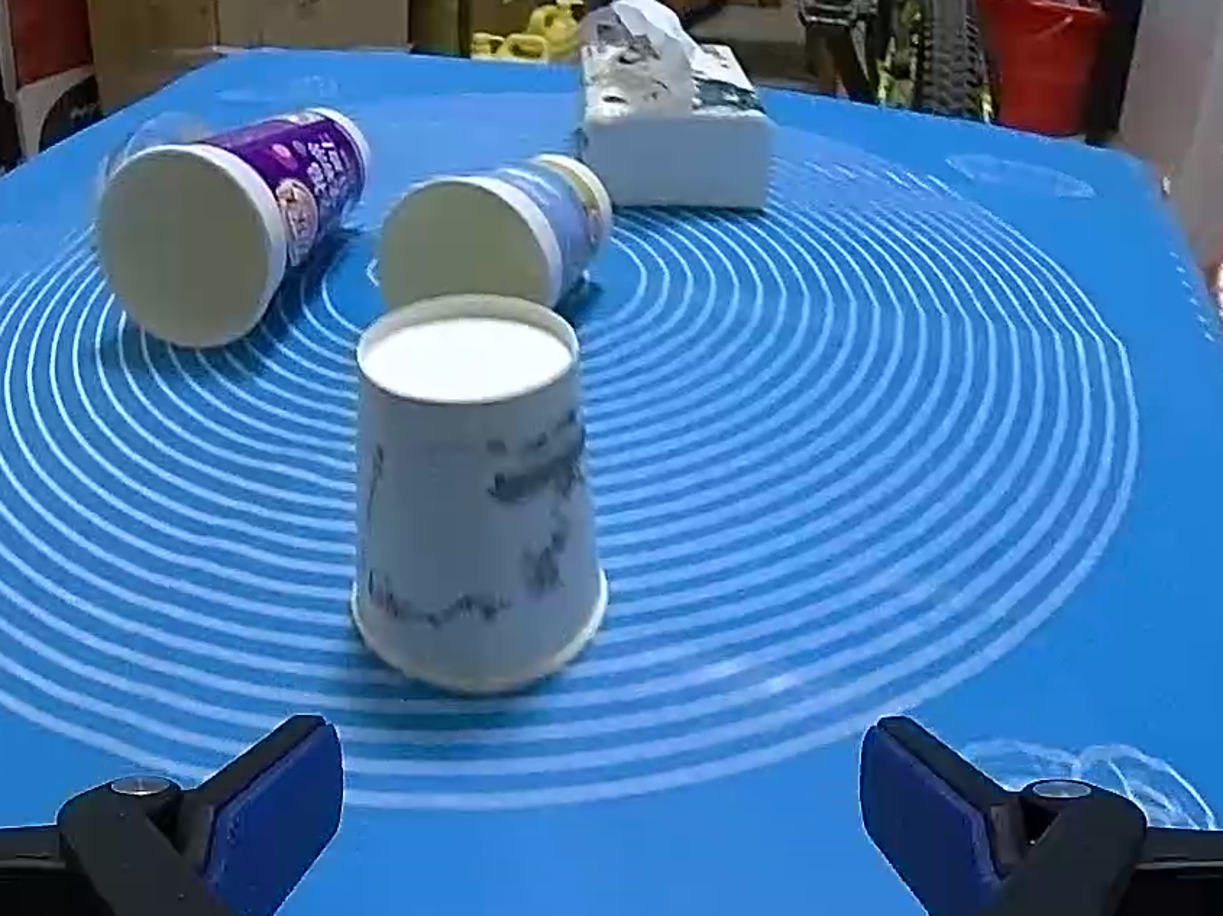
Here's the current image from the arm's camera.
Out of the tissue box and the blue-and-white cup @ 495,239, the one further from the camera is the tissue box.
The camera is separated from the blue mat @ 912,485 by 33.8 centimeters.
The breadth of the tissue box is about 8.4 centimeters.
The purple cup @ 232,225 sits 36.2 centimeters from the camera.
